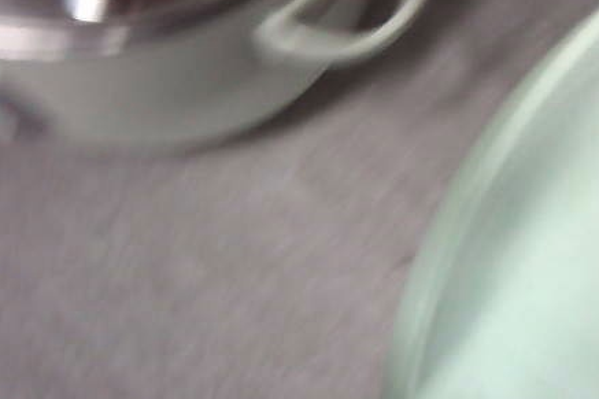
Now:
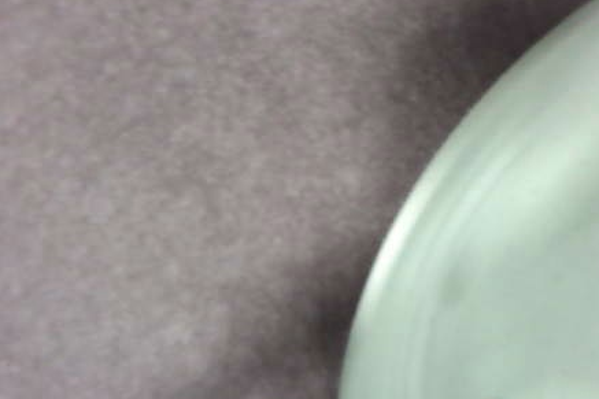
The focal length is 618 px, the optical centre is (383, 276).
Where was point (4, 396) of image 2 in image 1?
out of view
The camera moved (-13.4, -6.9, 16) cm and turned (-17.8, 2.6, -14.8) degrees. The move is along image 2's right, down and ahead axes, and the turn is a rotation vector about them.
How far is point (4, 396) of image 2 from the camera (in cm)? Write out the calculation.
Match in image 1: out of view, so can't triangulate
Depth by eye ~ 13.4 cm
